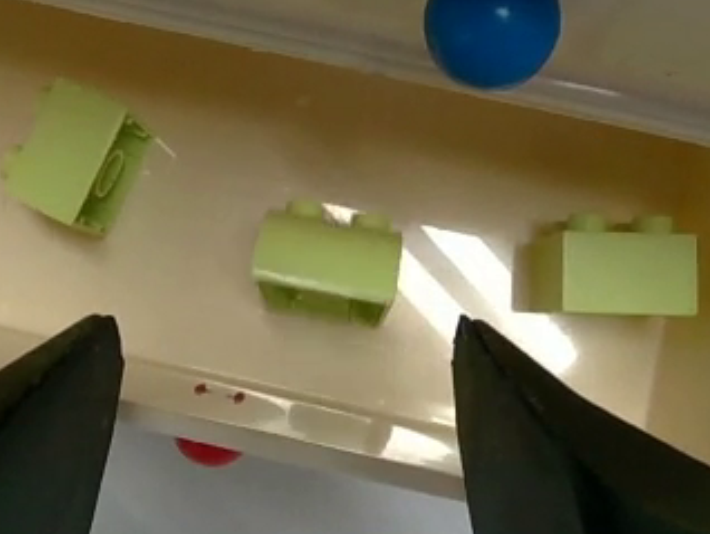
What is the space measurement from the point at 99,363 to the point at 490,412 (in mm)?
61

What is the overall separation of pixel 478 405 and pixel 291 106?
0.423 ft

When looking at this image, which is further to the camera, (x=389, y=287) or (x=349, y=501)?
(x=349, y=501)

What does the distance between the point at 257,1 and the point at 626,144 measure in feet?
0.415

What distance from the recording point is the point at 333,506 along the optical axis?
0.316 meters

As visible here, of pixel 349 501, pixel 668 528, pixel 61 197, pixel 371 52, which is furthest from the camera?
pixel 349 501

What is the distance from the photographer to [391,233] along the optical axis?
0.211m

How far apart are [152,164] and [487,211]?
0.091 metres

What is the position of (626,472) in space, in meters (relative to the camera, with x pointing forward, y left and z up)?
(0.086, -0.026, -0.020)

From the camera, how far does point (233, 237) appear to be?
0.235m

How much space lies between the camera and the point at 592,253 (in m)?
0.205

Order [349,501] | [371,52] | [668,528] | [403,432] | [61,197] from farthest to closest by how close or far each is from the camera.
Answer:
[349,501] → [403,432] → [61,197] → [371,52] → [668,528]

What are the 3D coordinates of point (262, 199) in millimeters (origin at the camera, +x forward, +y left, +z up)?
(235, 25, 18)

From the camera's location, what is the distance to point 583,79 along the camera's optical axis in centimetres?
15.3

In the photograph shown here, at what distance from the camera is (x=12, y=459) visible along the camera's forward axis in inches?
3.89

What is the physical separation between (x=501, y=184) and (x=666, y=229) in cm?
4.6

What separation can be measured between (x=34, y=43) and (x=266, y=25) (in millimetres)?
108

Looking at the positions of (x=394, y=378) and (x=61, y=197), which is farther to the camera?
(x=394, y=378)

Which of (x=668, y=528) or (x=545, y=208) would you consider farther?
(x=545, y=208)

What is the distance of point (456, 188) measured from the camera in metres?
0.237

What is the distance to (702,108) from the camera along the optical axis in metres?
0.155

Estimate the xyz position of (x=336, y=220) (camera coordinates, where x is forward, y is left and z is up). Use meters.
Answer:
(0.236, 0.005, 0.013)

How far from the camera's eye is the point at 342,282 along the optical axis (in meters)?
0.206
